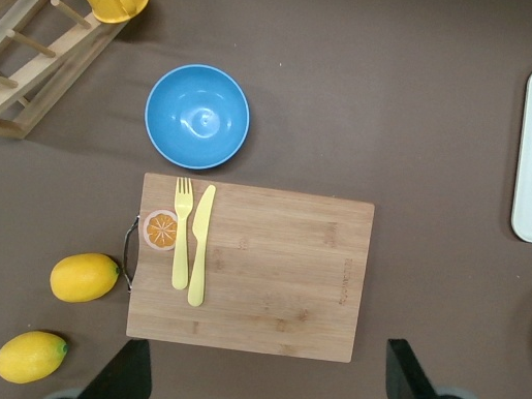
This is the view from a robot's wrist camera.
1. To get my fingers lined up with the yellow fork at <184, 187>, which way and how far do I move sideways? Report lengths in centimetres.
left: 14.5
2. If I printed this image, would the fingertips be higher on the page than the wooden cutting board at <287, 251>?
no
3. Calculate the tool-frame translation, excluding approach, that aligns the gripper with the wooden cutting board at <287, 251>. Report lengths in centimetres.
left: 0.1 and down: 5.3
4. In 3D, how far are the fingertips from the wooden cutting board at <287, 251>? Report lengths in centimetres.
41.2
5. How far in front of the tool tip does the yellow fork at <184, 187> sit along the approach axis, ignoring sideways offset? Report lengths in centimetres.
40.1
